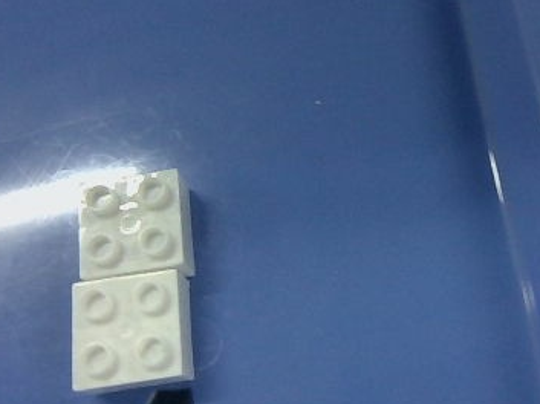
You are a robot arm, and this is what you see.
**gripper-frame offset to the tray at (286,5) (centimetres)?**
Left: 4 centimeters / up: 10 centimeters / forward: 13 centimeters

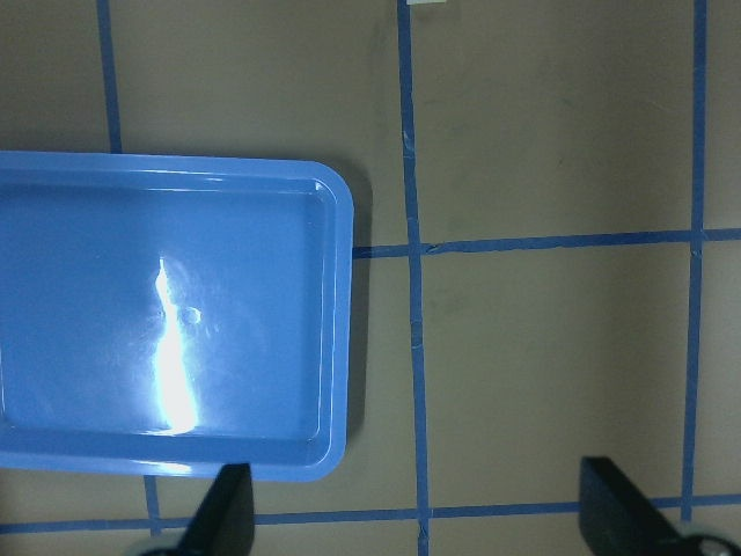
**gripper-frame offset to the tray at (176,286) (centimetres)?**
Left: 18 centimeters / up: 2 centimeters / forward: 31 centimeters

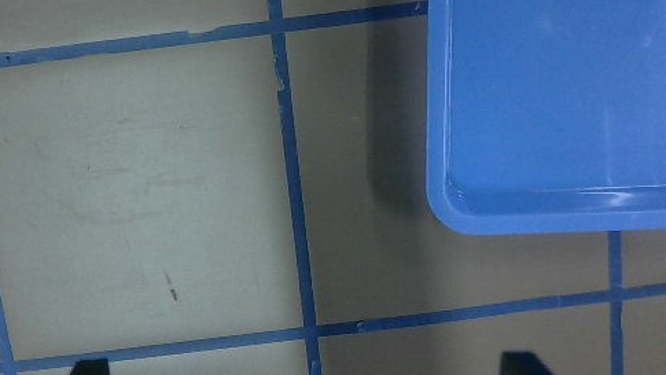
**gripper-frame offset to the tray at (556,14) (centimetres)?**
Right: 20 centimeters / up: 11 centimeters / forward: 31 centimeters

